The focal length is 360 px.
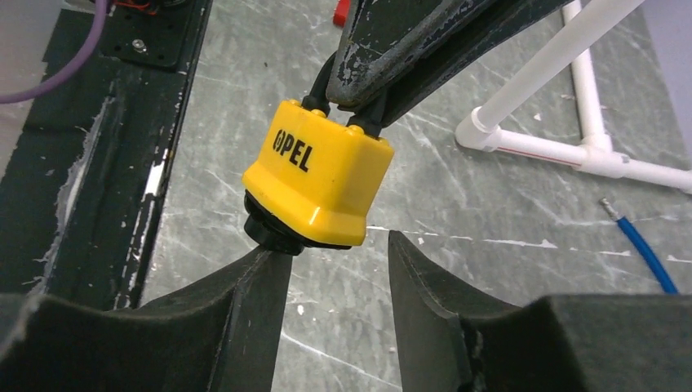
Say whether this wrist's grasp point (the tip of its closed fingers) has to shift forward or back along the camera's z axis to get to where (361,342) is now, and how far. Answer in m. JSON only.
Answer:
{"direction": "forward", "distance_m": 0.179}

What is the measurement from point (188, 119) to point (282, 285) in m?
0.287

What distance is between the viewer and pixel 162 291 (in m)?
0.300

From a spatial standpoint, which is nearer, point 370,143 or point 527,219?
point 370,143

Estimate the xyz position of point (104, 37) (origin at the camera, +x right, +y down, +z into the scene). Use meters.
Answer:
(-0.251, -0.159, 0.354)

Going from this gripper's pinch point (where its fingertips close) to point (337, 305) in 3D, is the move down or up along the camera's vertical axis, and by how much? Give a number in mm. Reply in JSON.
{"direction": "down", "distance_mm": 86}

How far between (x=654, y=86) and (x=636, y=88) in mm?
45

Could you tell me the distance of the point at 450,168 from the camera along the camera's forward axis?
417mm

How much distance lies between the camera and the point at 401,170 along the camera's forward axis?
15.71 inches

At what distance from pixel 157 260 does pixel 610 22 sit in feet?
1.314

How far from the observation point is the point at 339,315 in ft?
1.086

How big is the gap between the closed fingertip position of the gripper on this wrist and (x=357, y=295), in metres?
0.208

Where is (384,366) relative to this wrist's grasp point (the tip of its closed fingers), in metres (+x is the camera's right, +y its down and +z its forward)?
(0.036, 0.140, 0.178)

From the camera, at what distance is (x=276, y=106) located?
0.386m

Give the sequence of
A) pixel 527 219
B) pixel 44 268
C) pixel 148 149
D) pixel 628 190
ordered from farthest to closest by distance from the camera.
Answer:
pixel 628 190, pixel 527 219, pixel 148 149, pixel 44 268

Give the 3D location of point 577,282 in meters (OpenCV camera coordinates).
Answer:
(0.264, 0.103, 0.412)

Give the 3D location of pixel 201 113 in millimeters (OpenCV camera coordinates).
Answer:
(-154, -82, 362)

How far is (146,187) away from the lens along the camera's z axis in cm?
32.4

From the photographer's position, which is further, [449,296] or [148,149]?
[148,149]

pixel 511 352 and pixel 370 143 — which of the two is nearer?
pixel 511 352

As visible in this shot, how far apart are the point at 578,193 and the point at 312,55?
0.379m

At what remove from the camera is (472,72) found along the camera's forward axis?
1.567ft

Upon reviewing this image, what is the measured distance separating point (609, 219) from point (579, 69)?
8.57 inches

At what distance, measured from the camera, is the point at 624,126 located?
0.523 meters

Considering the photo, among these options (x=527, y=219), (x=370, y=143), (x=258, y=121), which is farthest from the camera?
(x=527, y=219)

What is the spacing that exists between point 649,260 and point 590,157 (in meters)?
0.152

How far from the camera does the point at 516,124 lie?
0.467 metres
